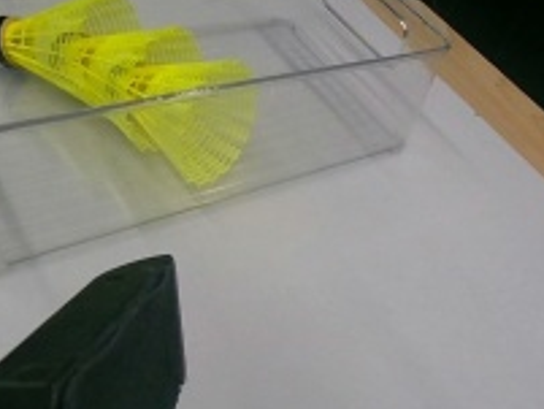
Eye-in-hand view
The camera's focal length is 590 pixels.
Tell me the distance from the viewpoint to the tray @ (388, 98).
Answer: ~32.6 centimeters
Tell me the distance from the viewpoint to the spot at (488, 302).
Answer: ~30.2 centimeters
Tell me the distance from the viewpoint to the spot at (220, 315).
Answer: ~27.1 centimeters
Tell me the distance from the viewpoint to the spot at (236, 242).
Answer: ~30.2 centimeters
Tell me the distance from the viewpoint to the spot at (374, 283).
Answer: ~29.8 centimeters
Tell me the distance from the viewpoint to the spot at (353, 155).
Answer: ~35.8 centimeters
